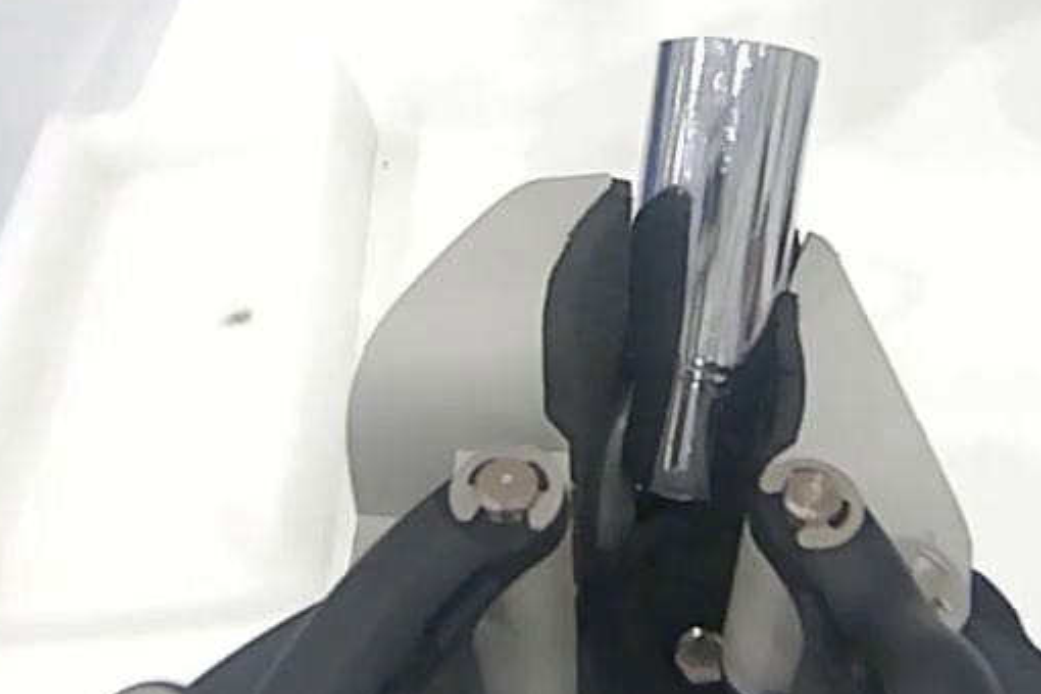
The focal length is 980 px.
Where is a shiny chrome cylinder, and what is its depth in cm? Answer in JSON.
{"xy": [731, 103], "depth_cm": 10.9}
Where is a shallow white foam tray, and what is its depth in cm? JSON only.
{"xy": [133, 439], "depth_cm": 39.5}
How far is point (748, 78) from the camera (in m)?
0.110
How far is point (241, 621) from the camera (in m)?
0.346
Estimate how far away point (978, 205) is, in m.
0.410
